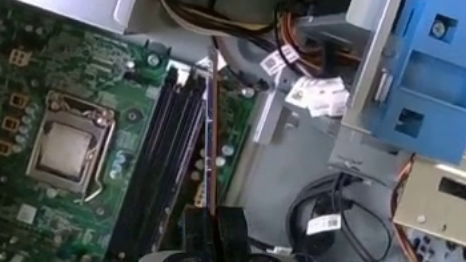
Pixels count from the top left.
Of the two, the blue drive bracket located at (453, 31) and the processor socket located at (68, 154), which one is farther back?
processor socket
